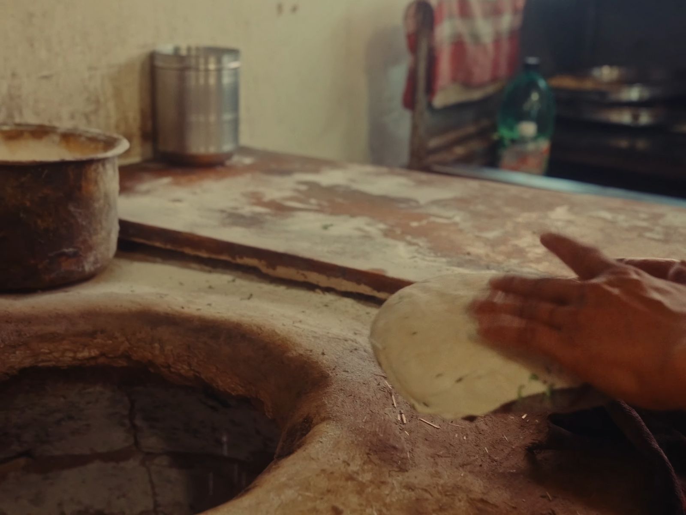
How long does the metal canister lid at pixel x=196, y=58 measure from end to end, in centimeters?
12.2 cm
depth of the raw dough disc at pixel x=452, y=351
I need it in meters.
0.925 m
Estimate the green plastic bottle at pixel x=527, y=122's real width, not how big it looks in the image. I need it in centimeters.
11.1 cm
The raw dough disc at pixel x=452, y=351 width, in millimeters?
184 mm
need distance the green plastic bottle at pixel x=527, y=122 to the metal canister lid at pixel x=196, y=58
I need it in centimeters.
82.0 cm
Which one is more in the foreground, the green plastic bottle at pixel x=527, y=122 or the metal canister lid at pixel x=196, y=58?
the metal canister lid
